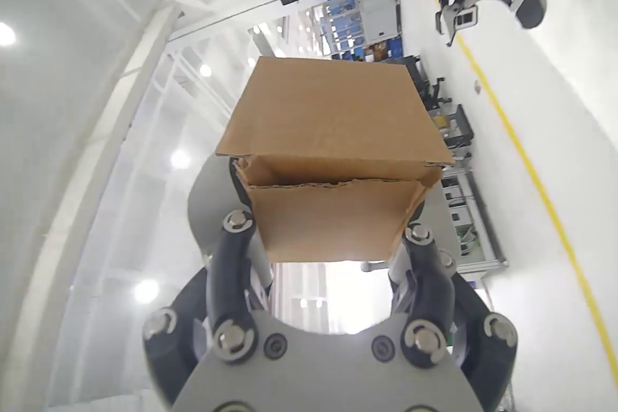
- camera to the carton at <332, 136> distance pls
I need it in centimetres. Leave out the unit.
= 9.4
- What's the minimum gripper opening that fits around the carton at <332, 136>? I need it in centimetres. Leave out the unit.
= 7.7
